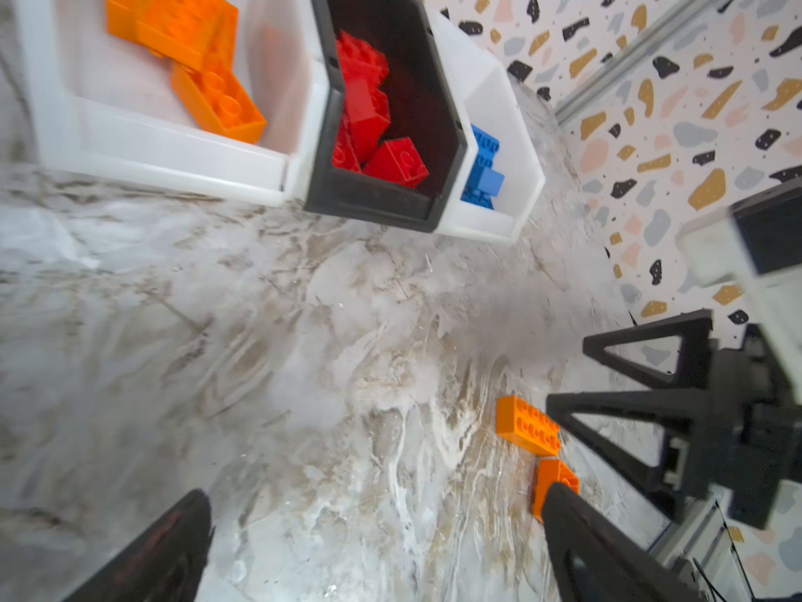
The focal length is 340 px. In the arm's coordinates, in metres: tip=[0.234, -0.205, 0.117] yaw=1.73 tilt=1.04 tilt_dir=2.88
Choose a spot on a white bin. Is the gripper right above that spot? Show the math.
White bin: at (116, 126)
Spot straight below the gripper: (251, 502)
Error right in the picture ≈ -0.096 m
Error up in the picture ≈ 0.143 m
Picture right, in the arm's axes = (cos(yaw), sin(yaw)) = (cos(1.73), sin(1.73)) = (-0.159, 0.987)
Picture up, in the arm's axes = (-sin(yaw), cos(yaw)) = (-0.987, -0.159)
Move = error right × picture right + error up × picture up = -0.096 × (-0.159, 0.987) + 0.143 × (-0.987, -0.159) = (-0.126, -0.117) m
Target = tip + move = (0.234, -0.205) + (-0.126, -0.117) = (0.108, -0.322) m
Length of the move = √((-0.126)² + (-0.117)²) = 0.172 m
Lined up (within 0.02 m)? 0.172 ≥ 0.02, so no
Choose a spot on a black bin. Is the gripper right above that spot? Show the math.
Black bin: at (389, 23)
Spot straight below the gripper: (251, 502)
Error right in the picture ≈ 0.045 m
Error up in the picture ≈ 0.344 m
Picture right, in the arm's axes = (cos(yaw), sin(yaw)) = (cos(1.73), sin(1.73)) = (-0.159, 0.987)
Picture up, in the arm's axes = (-sin(yaw), cos(yaw)) = (-0.987, -0.159)
Move = error right × picture right + error up × picture up = 0.045 × (-0.159, 0.987) + 0.344 × (-0.987, -0.159) = (-0.347, -0.010) m
Target = tip + move = (0.234, -0.205) + (-0.347, -0.010) = (-0.113, -0.215) m
Length of the move = √((-0.347)² + (-0.010)²) = 0.347 m
Lined up (within 0.02 m)? 0.347 ≥ 0.02, so no
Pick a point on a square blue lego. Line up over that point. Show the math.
Square blue lego: at (486, 178)
Spot straight below the gripper: (251, 502)
Error right in the picture ≈ 0.159 m
Error up in the picture ≈ 0.247 m
Picture right, in the arm's axes = (cos(yaw), sin(yaw)) = (cos(1.73), sin(1.73)) = (-0.159, 0.987)
Picture up, in the arm's axes = (-sin(yaw), cos(yaw)) = (-0.987, -0.159)
Move = error right × picture right + error up × picture up = 0.159 × (-0.159, 0.987) + 0.247 × (-0.987, -0.159) = (-0.269, 0.118) m
Target = tip + move = (0.234, -0.205) + (-0.269, 0.118) = (-0.035, -0.087) m
Length of the move = √((-0.269)² + 0.118²) = 0.294 m
Lined up before the move (within 0.02 m)? 0.294 ≥ 0.02, so no
